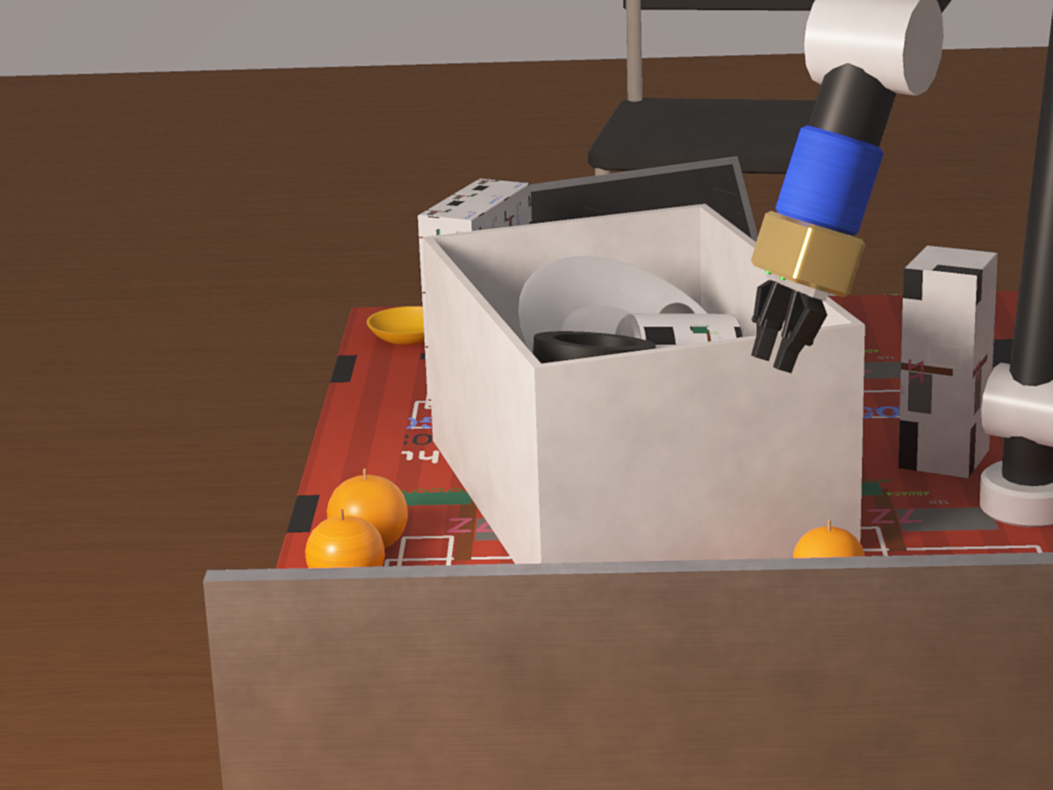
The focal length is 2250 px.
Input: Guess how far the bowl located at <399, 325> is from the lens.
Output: 2.65 m
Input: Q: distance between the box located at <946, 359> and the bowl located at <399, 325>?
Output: 0.74 m
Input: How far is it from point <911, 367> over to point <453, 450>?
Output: 0.46 m
